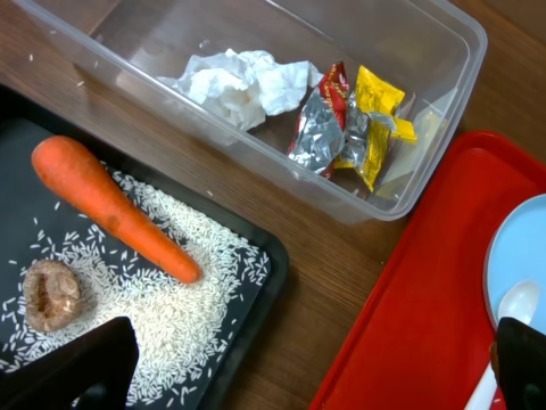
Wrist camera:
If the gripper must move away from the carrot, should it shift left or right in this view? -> Right
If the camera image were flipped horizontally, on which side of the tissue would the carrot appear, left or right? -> Right
